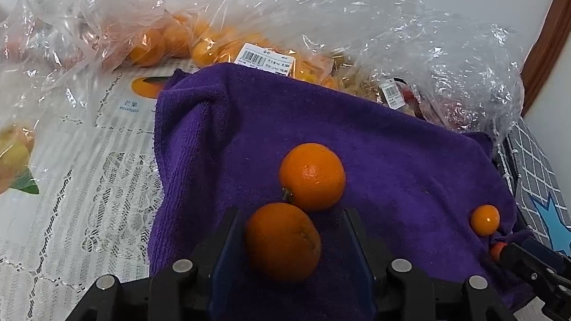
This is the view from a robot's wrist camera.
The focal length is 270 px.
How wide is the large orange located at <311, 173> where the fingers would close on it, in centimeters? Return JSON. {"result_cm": 3.8}
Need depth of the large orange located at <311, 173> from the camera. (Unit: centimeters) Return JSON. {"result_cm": 15.0}
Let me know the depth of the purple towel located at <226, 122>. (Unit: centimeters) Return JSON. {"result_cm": 18.7}
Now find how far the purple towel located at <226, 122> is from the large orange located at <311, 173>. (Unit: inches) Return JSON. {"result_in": 3.0}
